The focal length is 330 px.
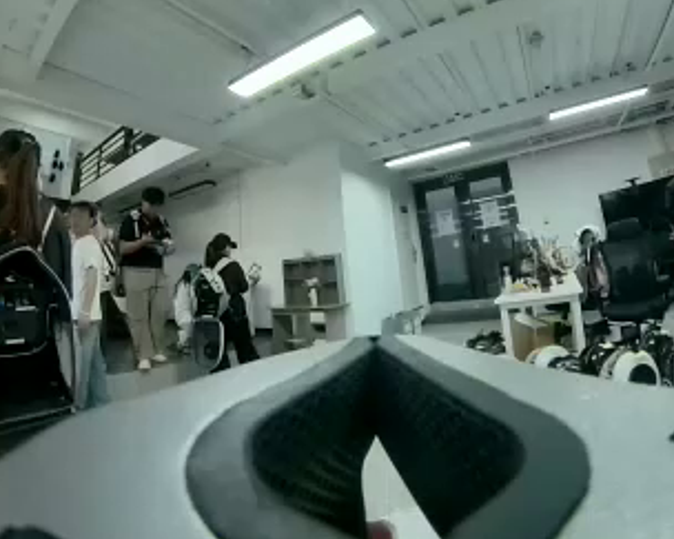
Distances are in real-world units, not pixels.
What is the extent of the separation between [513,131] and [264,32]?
4.118m

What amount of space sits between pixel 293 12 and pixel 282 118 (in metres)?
1.851

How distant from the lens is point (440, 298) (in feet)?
19.843

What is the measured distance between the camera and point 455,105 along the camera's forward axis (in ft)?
12.400

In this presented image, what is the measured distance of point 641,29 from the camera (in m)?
2.059

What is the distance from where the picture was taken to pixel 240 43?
7.218ft

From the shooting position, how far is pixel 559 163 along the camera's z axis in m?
4.804

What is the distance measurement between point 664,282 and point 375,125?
148.01 inches

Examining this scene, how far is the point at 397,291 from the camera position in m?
5.553

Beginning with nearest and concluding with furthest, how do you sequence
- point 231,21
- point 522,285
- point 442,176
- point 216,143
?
point 231,21, point 522,285, point 216,143, point 442,176

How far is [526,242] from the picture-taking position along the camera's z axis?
3458 millimetres

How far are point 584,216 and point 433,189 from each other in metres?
2.718

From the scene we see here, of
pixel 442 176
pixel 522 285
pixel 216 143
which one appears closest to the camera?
pixel 522 285

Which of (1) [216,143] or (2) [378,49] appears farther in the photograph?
(1) [216,143]

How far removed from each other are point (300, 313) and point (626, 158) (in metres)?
5.754

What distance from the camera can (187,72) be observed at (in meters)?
2.562

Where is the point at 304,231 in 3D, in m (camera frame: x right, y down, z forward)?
(-0.454, -0.517, 4.709)

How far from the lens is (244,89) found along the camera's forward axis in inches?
88.16

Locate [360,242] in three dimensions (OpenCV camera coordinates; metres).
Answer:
(0.322, -0.362, 4.686)

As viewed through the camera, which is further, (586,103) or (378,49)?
(586,103)

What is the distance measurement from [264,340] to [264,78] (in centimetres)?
383.8

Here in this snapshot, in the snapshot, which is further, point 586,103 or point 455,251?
point 455,251

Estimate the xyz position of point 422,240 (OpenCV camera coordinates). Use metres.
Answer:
(1.585, -0.503, 6.139)
